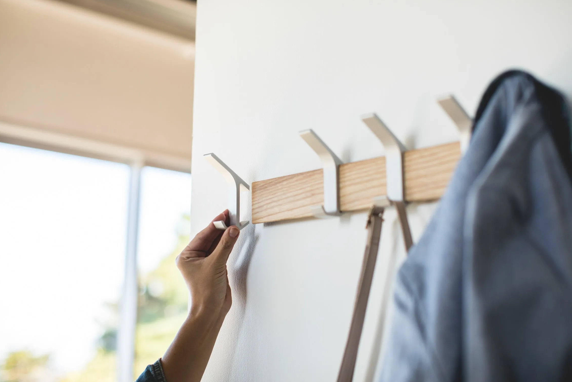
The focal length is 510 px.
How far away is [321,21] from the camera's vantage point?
0.81m

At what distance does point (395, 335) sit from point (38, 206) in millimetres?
2514

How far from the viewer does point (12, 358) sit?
2.40m

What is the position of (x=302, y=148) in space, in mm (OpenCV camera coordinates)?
(26, -67, 796)

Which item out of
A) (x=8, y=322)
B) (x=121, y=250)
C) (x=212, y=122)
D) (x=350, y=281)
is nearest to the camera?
(x=350, y=281)

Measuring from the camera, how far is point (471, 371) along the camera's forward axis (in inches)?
15.4

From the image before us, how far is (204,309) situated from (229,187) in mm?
203

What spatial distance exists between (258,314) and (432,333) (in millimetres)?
431

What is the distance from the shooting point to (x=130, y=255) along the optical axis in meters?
2.85

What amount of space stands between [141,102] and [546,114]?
2.63 m

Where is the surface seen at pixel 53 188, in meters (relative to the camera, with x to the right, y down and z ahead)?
(-1.20, -0.01, 2.64)

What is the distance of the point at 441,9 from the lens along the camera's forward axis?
0.64 m

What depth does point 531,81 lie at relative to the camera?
1.50 feet

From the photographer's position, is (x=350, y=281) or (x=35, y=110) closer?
(x=350, y=281)

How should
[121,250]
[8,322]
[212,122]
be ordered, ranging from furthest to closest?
1. [121,250]
2. [8,322]
3. [212,122]

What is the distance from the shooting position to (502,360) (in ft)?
1.28

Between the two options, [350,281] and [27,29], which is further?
[27,29]

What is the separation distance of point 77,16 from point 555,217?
9.04 feet

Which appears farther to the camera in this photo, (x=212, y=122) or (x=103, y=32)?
(x=103, y=32)

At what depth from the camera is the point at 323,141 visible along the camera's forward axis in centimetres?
69

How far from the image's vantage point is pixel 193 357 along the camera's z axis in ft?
2.76

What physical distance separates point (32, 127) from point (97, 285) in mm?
875

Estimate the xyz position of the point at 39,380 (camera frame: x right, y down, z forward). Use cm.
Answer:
(-119, 91, 246)
